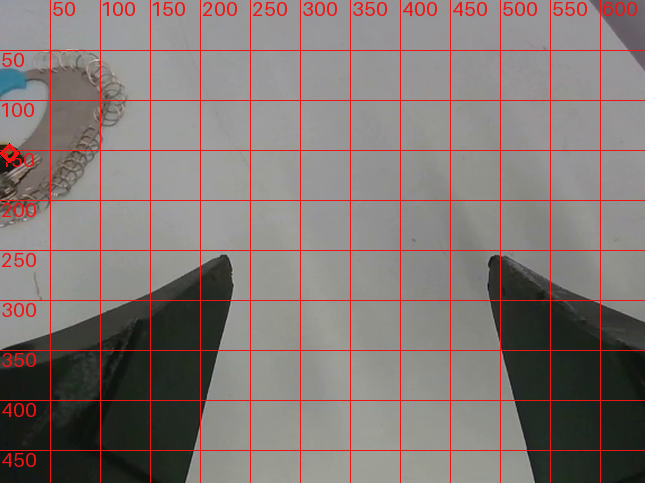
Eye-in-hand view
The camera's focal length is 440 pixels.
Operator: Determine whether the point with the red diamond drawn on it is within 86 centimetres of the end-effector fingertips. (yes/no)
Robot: yes
